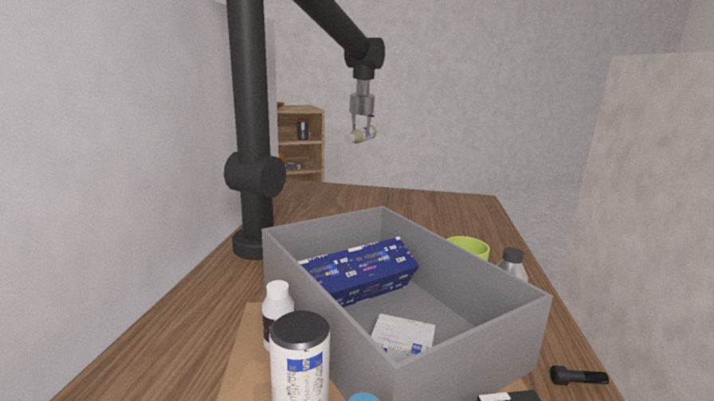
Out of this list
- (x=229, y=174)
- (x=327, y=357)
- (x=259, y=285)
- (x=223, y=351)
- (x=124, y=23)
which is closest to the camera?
(x=327, y=357)

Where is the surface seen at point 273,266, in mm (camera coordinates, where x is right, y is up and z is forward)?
(-139, -110, 651)

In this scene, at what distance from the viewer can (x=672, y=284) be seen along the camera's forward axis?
2.666ft

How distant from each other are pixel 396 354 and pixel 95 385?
389 mm

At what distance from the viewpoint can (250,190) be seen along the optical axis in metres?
0.782

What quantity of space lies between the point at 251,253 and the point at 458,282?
422 mm

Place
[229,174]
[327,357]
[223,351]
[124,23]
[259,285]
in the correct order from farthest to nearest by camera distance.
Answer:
[229,174] > [259,285] > [124,23] > [223,351] > [327,357]

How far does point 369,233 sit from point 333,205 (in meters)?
0.361

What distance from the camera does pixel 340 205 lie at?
3.781ft

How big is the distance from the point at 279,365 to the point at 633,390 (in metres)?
0.926

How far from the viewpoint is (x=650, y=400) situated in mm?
849

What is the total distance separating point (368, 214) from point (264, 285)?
0.243m

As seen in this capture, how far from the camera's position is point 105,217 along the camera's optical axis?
0.596 meters

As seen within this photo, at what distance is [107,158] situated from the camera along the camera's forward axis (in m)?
0.591

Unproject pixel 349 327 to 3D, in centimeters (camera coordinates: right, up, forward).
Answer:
(-0.9, -14.6, 44.7)

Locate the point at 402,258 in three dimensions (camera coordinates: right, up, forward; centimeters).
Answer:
(8.2, -10.3, 69.6)

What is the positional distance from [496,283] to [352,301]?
235 millimetres

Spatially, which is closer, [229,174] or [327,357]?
[327,357]

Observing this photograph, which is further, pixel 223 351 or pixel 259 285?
pixel 259 285

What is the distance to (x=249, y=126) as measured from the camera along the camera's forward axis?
2.441 ft

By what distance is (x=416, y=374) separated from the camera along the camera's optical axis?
397 mm

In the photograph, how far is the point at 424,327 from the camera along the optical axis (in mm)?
578
